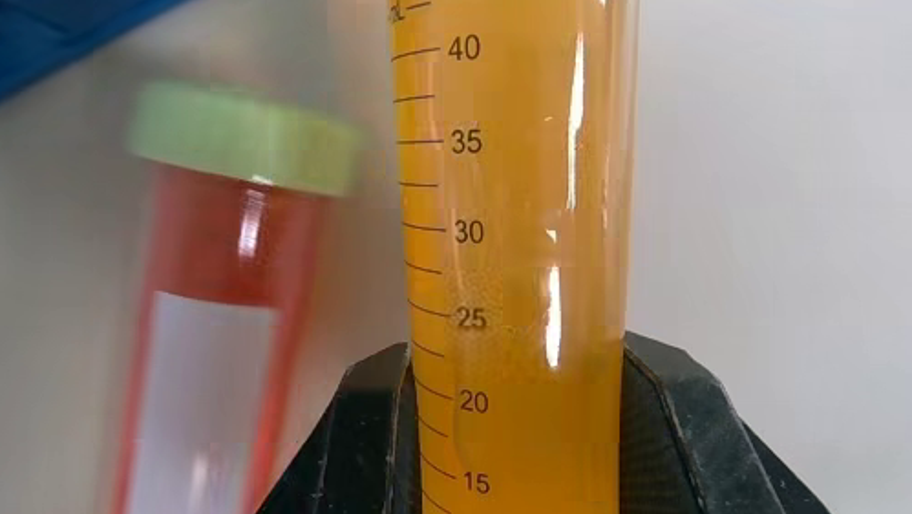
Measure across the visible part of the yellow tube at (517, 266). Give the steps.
Physical size ≈ 2.6 cm
Edges: (406, 266), (625, 266)
Size in pixels = 625 − 406 = 219 px
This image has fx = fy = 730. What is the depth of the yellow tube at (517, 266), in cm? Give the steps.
Depth = focal length × physical size / size in pixels = 730 × 2.6 / 219 = 8.7 cm
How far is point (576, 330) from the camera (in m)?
0.081
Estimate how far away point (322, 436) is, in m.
0.075
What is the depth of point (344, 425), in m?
0.076
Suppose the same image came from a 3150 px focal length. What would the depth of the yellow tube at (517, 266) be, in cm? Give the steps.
Depth = focal length × physical size / size in pixels = 3150 × 2.6 / 219 = 37.4 cm
